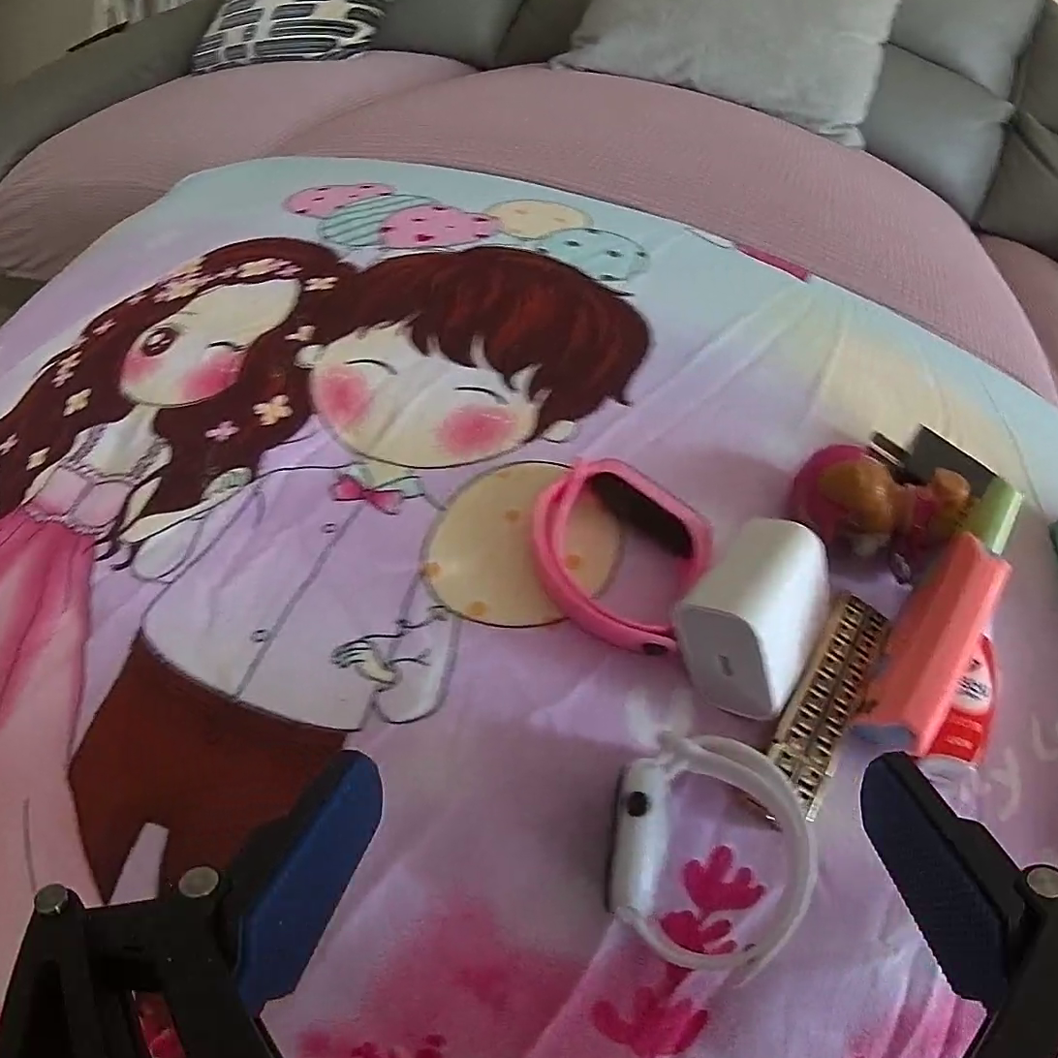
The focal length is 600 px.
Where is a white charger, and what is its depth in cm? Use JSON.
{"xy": [752, 620], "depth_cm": 14.5}
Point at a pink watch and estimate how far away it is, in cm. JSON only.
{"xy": [622, 489], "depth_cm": 18.9}
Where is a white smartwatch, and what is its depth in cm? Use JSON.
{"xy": [638, 861], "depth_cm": 12.4}
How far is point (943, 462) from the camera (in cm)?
21.3
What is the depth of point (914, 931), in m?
0.15
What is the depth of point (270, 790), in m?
0.13
